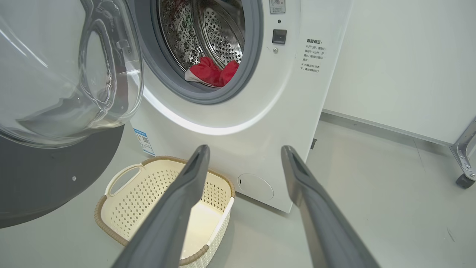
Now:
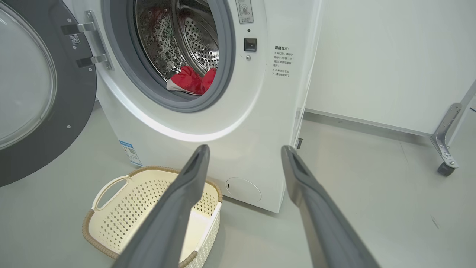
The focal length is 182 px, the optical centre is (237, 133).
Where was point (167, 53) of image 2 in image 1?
[185, 44]
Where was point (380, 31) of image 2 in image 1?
[407, 33]
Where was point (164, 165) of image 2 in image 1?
[177, 155]
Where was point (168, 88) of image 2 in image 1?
[186, 78]
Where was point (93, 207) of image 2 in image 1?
[106, 193]
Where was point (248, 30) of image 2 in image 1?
[278, 21]
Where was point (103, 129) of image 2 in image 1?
hidden
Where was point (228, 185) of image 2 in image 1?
[240, 181]
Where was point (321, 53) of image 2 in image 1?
[342, 52]
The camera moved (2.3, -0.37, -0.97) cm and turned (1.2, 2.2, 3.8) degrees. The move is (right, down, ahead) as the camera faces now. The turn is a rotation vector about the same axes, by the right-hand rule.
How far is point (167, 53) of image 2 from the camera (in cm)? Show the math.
Same point in image 1: (185, 44)
Lens distortion: small
With the camera's turn undone = (185, 44) rotated by (-1.2, -2.2, -3.8) degrees = (172, 51)
Shift in x = 172 - 167 = 5 px, too small to triangulate
Depth by eye ~ 57.2 cm
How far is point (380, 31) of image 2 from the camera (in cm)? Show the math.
Same point in image 1: (407, 33)
Lens distortion: too large to triangulate
Depth by eye ~ 62.0 cm
